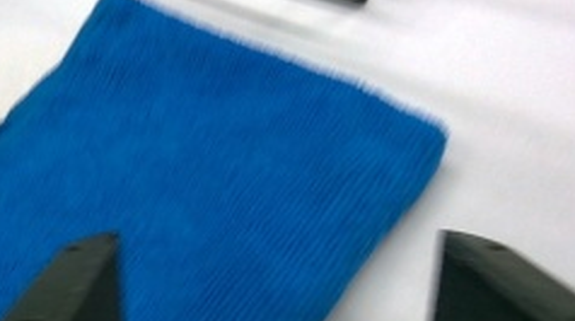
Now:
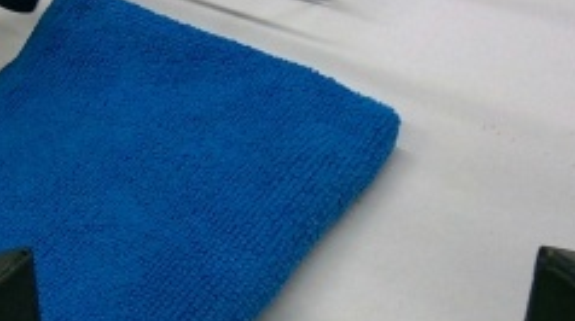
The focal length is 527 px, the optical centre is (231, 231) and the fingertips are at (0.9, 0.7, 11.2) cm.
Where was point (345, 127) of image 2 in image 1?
[394, 143]
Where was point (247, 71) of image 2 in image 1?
[292, 85]
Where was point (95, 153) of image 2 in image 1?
[142, 166]
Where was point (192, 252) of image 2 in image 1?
[249, 268]
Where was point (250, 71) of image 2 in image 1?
[294, 85]
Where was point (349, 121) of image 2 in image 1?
[397, 137]
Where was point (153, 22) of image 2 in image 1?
[194, 35]
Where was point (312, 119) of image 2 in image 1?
[361, 134]
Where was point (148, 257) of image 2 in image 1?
[205, 272]
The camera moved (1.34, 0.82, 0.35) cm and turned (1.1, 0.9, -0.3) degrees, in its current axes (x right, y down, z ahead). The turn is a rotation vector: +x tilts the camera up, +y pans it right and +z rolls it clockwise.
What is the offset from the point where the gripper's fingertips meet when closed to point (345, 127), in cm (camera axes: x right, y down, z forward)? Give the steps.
Match in image 1: (394, 143)
Lens distortion: small
With the camera's turn undone = (394, 143) rotated by (-1.1, -0.9, 0.3) degrees = (385, 155)
Disparity in x = 385 - 345 = 40 px
Pixels from centre = 385 - 231 = 154 px
Depth = (focal length · move right - pixels from centre · move ahead) / disparity = (527 · 1.34 - 154 · 0.35) / 40 = (706.18 - 53.9) / 40 = 652.28 / 40 = 16.3 cm
Right of the camera = (x - centre x) · depth / focal length = (345 - 231) · 16.3 / 527 = 3.5 cm
Down from the camera = (y - centre y) · depth / focal length = (127 - 231) · 16.3 / 527 = -3.2 cm
Offset = (right, down, depth) - fingertips = (3.5, -3.2, 16.3) - (0.9, 0.7, 11.2) = (2.6, -3.9, 5.1) cm
Between the fingers? no
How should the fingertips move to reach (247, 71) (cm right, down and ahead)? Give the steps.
Match in image 1: (292, 85)
Lens distortion: small
With the camera's turn undone = (292, 85) rotated by (-1.1, -0.9, 0.3) degrees = (284, 96)
Disparity in x = 284 - 247 = 37 px
Pixels from centre = 284 - 231 = 53 px
Depth = (focal length · move right - pixels from centre · move ahead) / disparity = (527 · 1.34 - 53 · 0.35) / 37 = (706.18 - 18.55) / 37 = 687.63 / 37 = 18.6 cm
Right of the camera = (x - centre x) · depth / focal length = (247 - 231) · 18.6 / 527 = 0.6 cm
Down from the camera = (y - centre y) · depth / focal length = (71 - 231) · 18.6 / 527 = -5.6 cm
Offset = (right, down, depth) - fingertips = (0.6, -5.6, 18.6) - (0.9, 0.7, 11.2) = (-0.3, -6.3, 7.4) cm
Between the fingers? no
